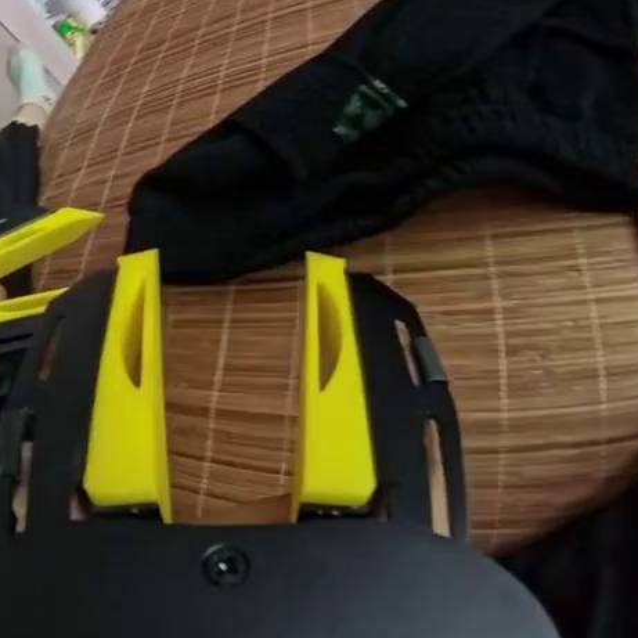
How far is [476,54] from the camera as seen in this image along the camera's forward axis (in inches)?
9.92

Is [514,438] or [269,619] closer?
[269,619]

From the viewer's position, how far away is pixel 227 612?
43 mm

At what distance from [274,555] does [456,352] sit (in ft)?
0.801

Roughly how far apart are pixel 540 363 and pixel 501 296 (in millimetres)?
55

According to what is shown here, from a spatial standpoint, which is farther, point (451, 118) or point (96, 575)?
point (451, 118)

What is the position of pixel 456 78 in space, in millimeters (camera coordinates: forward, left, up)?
(256, -113, 177)

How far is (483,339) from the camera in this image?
0.883ft

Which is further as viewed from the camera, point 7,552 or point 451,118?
point 451,118

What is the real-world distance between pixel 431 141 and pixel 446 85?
61mm

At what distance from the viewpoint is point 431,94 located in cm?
26.4

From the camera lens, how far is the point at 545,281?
10.52 inches

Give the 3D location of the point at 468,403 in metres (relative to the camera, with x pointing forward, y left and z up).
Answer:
(0.260, -0.103, -0.058)

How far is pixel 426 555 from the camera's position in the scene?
5.3 cm

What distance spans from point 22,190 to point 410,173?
1.900 ft

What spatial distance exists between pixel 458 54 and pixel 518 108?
0.064 meters

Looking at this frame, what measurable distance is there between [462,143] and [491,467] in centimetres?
21.3

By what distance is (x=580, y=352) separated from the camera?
24.7cm

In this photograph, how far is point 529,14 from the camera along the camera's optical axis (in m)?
0.246

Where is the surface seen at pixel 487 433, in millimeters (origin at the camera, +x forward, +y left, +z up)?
(250, -115, -77)

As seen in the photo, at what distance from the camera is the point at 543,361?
25.3 cm
